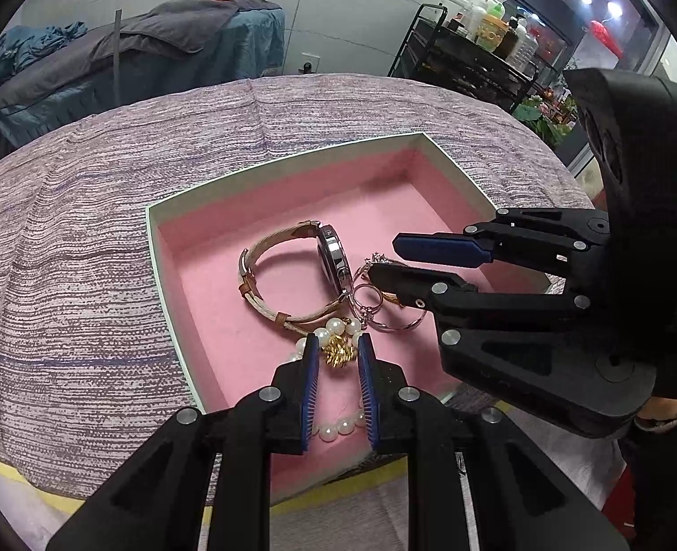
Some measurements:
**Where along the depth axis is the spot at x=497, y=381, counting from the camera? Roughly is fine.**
Approximately 0.07 meters.

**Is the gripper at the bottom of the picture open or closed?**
It is open, with a gap between its two jaws.

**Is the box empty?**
No, it has a watch and some jewelry-like items in it.

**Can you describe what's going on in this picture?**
A black gripper reaches over a shallow box with a pink inside, which holds a wristwatch, some pearl-like beads with a gold ornament, and some metal rings. Another black gripper comes in from the right. The box sits on a table with a streaky patterned cloth, and a dark rack of bottles stands in the background.

